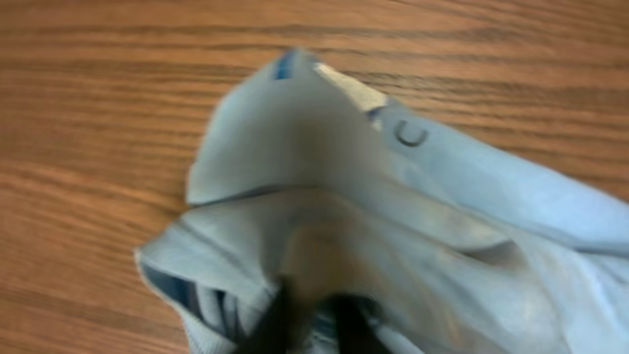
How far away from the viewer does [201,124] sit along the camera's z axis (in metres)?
0.168

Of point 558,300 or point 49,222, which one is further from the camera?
point 49,222

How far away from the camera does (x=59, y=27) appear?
0.546ft

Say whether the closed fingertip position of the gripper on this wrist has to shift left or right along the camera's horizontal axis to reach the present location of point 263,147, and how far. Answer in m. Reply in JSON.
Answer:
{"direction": "left", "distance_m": 0.025}

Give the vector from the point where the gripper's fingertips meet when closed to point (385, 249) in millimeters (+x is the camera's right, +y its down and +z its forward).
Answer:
(38, 2, 66)

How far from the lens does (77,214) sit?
0.177m

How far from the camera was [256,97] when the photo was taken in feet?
0.545

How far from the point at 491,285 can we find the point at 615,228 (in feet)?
0.214

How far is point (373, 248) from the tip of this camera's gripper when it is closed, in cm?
7.4

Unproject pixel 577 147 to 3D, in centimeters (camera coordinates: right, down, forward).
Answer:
(13.5, -1.5, 16.0)

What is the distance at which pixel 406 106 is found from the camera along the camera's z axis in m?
0.162

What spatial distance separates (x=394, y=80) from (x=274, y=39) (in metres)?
0.064

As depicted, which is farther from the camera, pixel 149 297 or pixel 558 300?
pixel 149 297

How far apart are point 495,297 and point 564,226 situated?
0.050m

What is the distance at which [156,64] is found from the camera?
16.6cm

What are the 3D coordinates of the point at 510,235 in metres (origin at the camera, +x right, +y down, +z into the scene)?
(0.101, 0.030, 0.161)

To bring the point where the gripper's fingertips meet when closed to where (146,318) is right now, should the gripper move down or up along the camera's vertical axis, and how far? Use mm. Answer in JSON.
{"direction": "down", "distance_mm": 47}

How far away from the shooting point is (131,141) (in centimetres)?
17.1

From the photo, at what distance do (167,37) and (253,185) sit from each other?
8.8 cm

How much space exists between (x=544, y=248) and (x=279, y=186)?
0.453ft

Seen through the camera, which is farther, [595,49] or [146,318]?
[146,318]

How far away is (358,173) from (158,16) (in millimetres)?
131

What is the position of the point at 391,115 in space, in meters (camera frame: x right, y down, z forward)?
(0.041, -0.031, 0.163)

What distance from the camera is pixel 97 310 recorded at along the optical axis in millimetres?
183

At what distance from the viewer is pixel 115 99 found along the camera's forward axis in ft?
0.555
